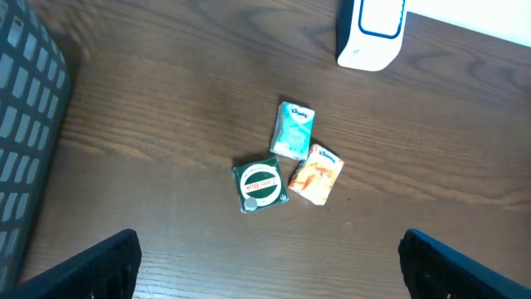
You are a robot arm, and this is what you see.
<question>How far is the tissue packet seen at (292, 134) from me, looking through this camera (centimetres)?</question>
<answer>around 37.5 centimetres</answer>
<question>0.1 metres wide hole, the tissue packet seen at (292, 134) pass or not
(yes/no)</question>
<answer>yes</answer>
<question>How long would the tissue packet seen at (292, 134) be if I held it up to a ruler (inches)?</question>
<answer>around 3.0 inches</answer>
